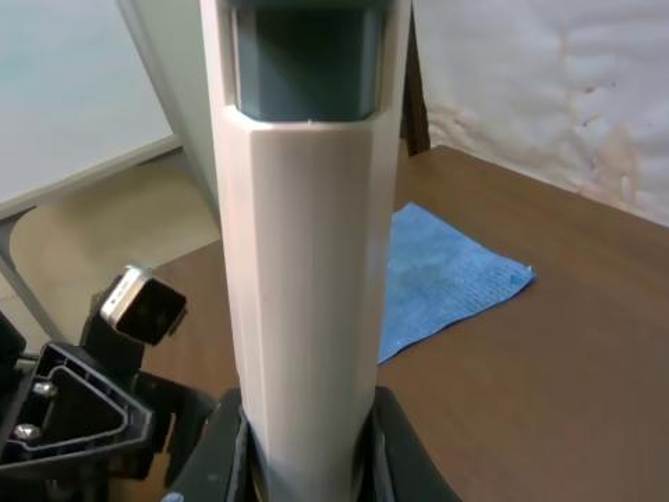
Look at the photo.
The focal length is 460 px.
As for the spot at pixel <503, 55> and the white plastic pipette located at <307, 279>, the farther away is the spot at pixel <503, 55>.
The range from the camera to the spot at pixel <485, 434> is 429 mm.
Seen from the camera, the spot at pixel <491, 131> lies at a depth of 849 mm.
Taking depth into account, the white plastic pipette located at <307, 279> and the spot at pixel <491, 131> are 866 mm apart.
